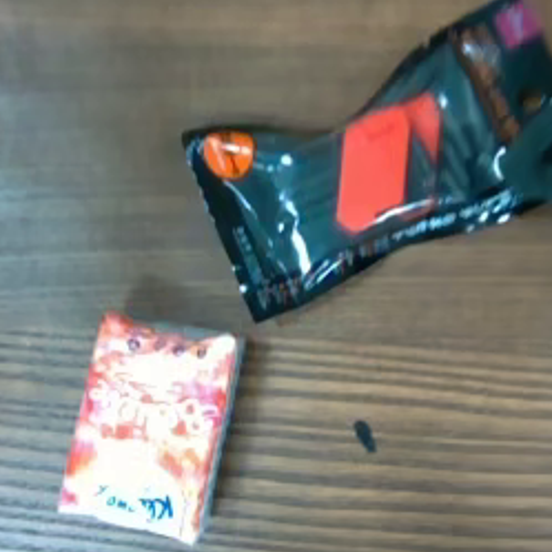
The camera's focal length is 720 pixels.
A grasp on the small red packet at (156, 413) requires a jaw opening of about 51mm.
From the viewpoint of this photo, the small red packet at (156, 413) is 246mm away.
